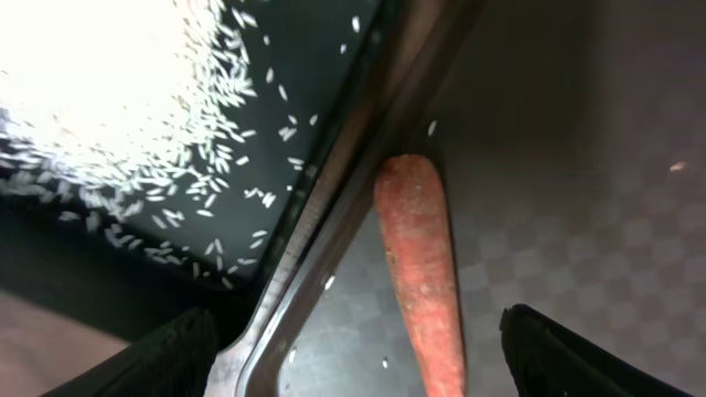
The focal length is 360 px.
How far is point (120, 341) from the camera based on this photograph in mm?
121

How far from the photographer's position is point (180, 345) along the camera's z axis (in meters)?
0.08

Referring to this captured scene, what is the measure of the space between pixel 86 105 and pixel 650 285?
25.9 cm

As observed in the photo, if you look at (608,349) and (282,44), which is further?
(608,349)

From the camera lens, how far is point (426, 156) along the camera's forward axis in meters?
0.15

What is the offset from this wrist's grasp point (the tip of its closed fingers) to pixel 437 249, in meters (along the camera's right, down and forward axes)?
(0.032, -0.015, 0.040)

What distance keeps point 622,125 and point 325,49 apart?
0.423 ft

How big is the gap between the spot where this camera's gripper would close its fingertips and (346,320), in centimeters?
7.2

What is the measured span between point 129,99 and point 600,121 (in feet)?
0.65

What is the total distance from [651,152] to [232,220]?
0.18m

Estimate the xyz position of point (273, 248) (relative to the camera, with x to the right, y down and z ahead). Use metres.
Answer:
(-0.036, 0.022, 0.158)

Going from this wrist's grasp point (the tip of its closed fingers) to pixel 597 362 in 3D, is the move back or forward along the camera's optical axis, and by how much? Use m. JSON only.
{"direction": "back", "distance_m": 0.033}

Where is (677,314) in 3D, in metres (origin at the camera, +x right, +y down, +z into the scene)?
(0.149, 0.053, 0.164)

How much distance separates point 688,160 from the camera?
0.502 feet

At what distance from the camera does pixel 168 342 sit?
79 mm

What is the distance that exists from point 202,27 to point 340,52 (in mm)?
56

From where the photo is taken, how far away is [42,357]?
0.17 metres

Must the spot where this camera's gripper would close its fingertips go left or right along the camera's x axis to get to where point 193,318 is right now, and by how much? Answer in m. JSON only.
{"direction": "left", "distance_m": 0.040}

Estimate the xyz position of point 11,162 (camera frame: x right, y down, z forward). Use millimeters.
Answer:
(-147, -16, 151)

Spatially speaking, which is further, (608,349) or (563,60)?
(608,349)

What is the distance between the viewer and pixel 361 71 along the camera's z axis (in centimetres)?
14.6

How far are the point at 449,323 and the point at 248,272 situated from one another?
0.290 ft

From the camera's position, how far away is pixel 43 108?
5.83 inches

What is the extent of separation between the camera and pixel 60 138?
15.0cm
